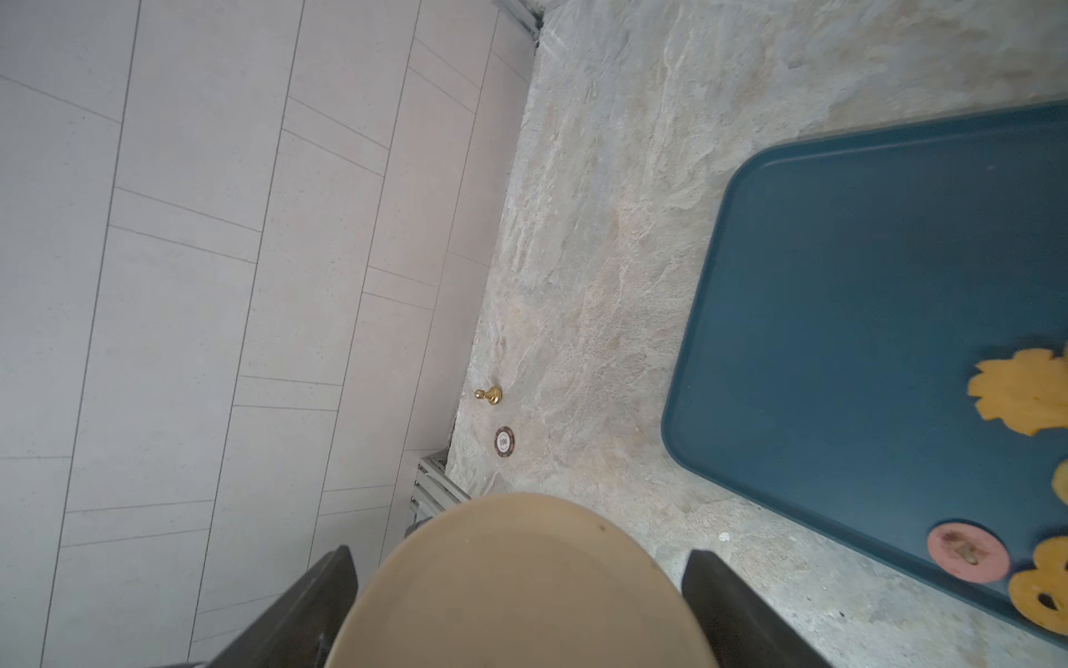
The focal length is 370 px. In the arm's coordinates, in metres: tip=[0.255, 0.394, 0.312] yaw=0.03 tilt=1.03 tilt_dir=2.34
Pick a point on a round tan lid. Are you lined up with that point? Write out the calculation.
Round tan lid: pixel (528, 562)
Spot straight below the gripper: (519, 568)
Offset right in the picture ≈ 0.009 m
Offset up in the picture ≈ 0.004 m
Picture right, in the arm's axes = (cos(yaw), sin(yaw)) = (cos(0.03), sin(0.03)) = (1.000, 0.030)
Picture up, in the arm's axes = (-sin(yaw), cos(yaw)) = (-0.030, 1.000)
Move = offset right · picture right + offset up · picture up = 0.009 · (1.000, 0.030) + 0.004 · (-0.030, 1.000) = (0.009, 0.004) m
Target = tip + move = (0.255, 0.394) + (0.009, 0.004) = (0.264, 0.398) m
Distance to move = √(0.009² + 0.004²) = 0.010 m
Lined up (within 0.02 m)? 0.010 < 0.02, so yes
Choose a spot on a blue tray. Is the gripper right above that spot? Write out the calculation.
Blue tray: pixel (884, 272)
Spot straight below the gripper: (519, 568)
Offset right in the picture ≈ 0.064 m
Offset up in the picture ≈ 0.141 m
Picture right, in the arm's axes = (cos(yaw), sin(yaw)) = (cos(0.03), sin(0.03)) = (1.000, 0.030)
Picture up, in the arm's axes = (-sin(yaw), cos(yaw)) = (-0.030, 1.000)
Move = offset right · picture right + offset up · picture up = 0.064 · (1.000, 0.030) + 0.141 · (-0.030, 1.000) = (0.060, 0.143) m
Target = tip + move = (0.255, 0.394) + (0.060, 0.143) = (0.315, 0.537) m
Distance to move = √(0.060² + 0.143²) = 0.155 m
Lined up (within 0.02 m)? 0.155 ≥ 0.02, so no
